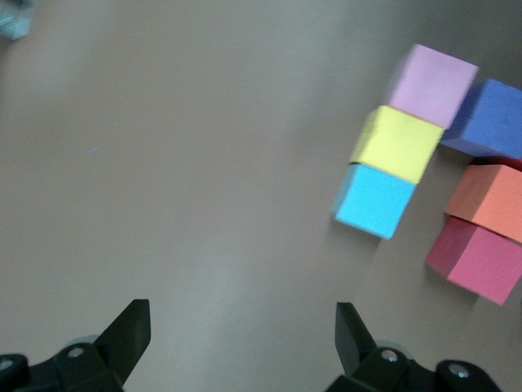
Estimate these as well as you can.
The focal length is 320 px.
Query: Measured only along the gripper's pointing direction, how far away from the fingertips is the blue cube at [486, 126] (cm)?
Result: around 14.2 cm
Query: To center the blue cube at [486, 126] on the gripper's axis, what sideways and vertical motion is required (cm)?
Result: 22.0 cm to the right / 11.9 cm up
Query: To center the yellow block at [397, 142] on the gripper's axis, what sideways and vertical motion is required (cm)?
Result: 14.0 cm to the right / 10.5 cm up
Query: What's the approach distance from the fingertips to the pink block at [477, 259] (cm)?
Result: around 14.6 cm
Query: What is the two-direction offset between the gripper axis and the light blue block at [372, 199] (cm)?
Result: 11.8 cm to the right / 4.9 cm up
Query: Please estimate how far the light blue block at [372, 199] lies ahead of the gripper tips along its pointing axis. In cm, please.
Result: around 15.4 cm
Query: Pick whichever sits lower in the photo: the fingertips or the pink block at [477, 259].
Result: the fingertips
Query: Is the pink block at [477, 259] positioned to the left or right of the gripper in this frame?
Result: right
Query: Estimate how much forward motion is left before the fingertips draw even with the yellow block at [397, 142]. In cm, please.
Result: around 15.2 cm
